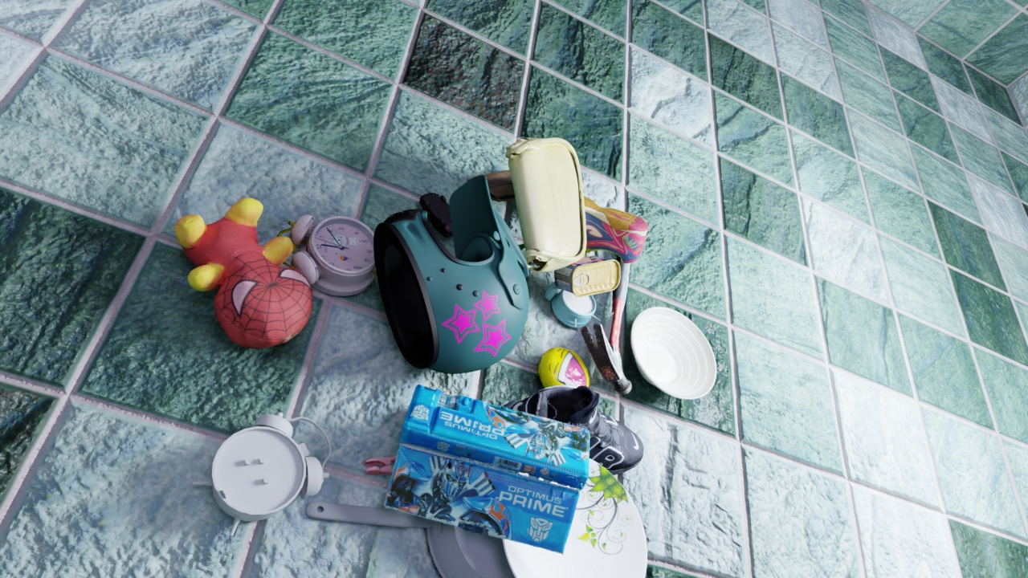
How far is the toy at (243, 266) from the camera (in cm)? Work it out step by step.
Edges: (233, 203), (289, 341)
Real span across the line of sight ≈ 19.9 cm
Span in the image = sqrt((289 - 233)^2 + (341 - 203)^2) = 149 px
Focal length ≈ 740 px
Distance = focal length * real span / span in the image = 740 * 19.9 / 149 = 98.8 cm
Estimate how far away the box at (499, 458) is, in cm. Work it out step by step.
Edges: (399, 436), (584, 484)
Real span across the line of sight ≈ 24.3 cm
Span in the image = sqrt((584 - 399)^2 + (484 - 436)^2) = 191 px
Distance = focal length * real span / span in the image = 740 * 24.3 / 191 = 94.1 cm
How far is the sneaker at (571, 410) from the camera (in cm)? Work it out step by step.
Edges: (536, 391), (642, 457)
Real span across the line of sight ≈ 18.2 cm
Span in the image = sqrt((642 - 536)^2 + (457 - 391)^2) = 125 px
Distance = focal length * real span / span in the image = 740 * 18.2 / 125 = 107.7 cm
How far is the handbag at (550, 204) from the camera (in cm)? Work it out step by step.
Edges: (533, 137), (553, 271)
Real span across the line of sight ≈ 21.9 cm
Span in the image = sqrt((553 - 533)^2 + (271 - 137)^2) = 135 px
Distance = focal length * real span / span in the image = 740 * 21.9 / 135 = 120.0 cm
